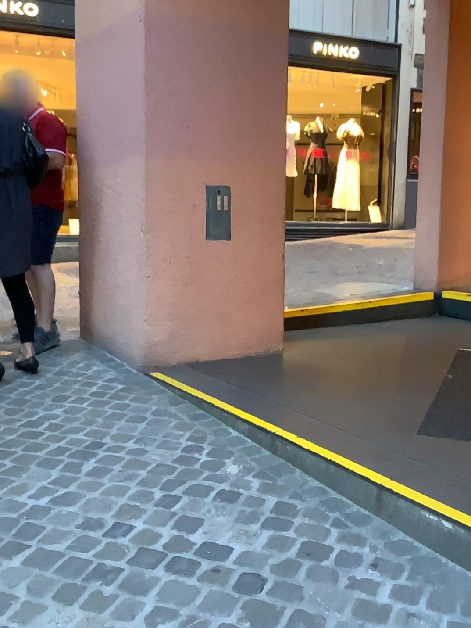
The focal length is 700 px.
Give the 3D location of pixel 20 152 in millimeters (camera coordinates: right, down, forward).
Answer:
(-1080, -810, 3542)

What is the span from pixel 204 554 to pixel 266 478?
20.2 inches

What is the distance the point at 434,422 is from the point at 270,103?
208 centimetres

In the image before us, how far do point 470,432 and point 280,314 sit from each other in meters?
1.78

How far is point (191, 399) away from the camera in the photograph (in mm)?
3365

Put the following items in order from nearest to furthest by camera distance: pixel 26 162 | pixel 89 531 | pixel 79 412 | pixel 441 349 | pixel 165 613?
1. pixel 165 613
2. pixel 89 531
3. pixel 79 412
4. pixel 26 162
5. pixel 441 349

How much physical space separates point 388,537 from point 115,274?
230cm

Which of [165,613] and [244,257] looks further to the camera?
[244,257]

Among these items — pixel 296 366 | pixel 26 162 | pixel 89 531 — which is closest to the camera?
pixel 89 531

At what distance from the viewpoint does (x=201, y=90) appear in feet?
12.3

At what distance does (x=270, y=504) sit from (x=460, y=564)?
65cm

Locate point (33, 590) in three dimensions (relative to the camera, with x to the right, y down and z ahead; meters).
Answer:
(-0.55, 0.75, 1.99)

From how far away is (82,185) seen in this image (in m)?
4.42

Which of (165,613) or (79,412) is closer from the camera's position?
(165,613)

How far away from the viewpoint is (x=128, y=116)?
12.0 ft

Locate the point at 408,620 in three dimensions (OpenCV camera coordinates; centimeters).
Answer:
(44, 77, 180)

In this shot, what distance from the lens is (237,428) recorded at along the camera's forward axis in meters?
3.03

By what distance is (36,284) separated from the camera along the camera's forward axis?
158 inches

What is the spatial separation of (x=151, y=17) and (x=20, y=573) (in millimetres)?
2683

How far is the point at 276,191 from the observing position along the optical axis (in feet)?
13.4

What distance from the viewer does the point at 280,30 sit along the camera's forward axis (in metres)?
3.93

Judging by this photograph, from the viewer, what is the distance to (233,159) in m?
3.91

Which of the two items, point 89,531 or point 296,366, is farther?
point 296,366
